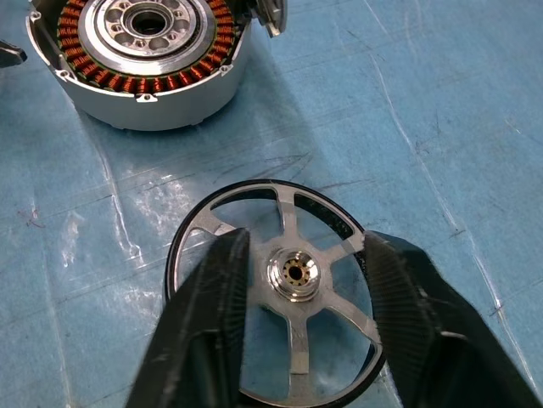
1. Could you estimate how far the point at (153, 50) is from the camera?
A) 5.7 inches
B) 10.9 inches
A)
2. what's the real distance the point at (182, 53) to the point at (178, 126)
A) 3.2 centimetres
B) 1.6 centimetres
A)
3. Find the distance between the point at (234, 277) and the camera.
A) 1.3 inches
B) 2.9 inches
B)
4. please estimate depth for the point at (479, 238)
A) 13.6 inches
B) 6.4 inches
B)
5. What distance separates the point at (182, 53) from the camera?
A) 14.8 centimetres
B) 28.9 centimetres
A)
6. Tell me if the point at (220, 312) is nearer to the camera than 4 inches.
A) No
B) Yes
B)
